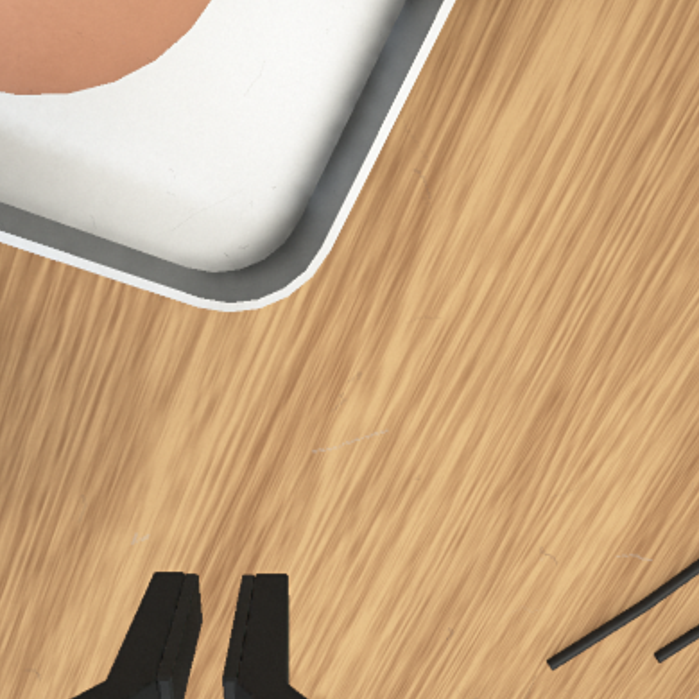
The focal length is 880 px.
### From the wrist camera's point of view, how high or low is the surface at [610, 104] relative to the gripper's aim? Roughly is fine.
About 7 centimeters up.

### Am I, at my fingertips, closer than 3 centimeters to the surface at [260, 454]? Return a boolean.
false

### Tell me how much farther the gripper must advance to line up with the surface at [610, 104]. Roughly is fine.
Looks like 10 centimeters.

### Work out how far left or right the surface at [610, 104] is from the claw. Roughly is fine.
Roughly 9 centimeters to the right for the surface at [610, 104].

